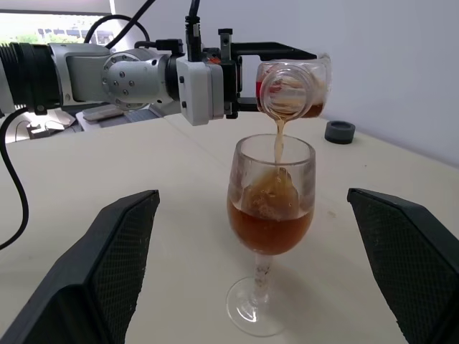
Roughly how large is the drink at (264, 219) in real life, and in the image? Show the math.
Physical size ≈ 5.5 cm
Edges: (238, 237), (298, 197)
Size in pixels = √((298 - 238)² + (237 - 197)²) = 72 px
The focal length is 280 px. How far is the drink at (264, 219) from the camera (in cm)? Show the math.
Depth = focal length · physical size / size in pixels = 280 · 5.5 / 72 = 21.4 cm
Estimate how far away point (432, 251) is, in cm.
6.3
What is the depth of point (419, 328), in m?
0.066
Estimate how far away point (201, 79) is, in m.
0.222
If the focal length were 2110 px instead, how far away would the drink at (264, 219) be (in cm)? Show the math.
Depth = focal length · physical size / size in pixels = 2110 · 5.5 / 72 = 161.2 cm
